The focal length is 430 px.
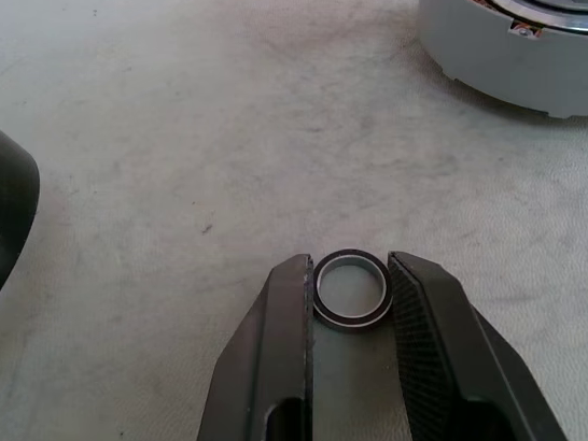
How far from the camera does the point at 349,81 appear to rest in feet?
0.520

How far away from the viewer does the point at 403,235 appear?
11.7 centimetres

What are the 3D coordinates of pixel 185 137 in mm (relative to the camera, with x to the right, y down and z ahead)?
(-37, -29, 148)

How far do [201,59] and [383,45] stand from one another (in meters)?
0.073

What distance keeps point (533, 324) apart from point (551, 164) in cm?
5.6

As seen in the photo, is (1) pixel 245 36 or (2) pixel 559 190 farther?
(1) pixel 245 36

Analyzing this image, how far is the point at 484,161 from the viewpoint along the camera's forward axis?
0.131m

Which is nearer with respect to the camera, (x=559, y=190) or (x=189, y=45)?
(x=559, y=190)

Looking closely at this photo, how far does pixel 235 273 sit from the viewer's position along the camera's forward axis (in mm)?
114

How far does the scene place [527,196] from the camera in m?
0.123

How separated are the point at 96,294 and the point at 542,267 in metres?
0.119

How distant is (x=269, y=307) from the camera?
77 mm

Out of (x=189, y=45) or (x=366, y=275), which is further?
(x=189, y=45)

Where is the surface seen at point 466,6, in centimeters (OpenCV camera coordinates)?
(5.3, -6.5, 12.8)

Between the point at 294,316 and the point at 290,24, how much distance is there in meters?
0.149

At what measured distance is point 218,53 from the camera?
174 mm

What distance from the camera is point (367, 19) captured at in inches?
7.12

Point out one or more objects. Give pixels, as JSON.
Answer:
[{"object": "small plain ring", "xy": [354, 319]}]
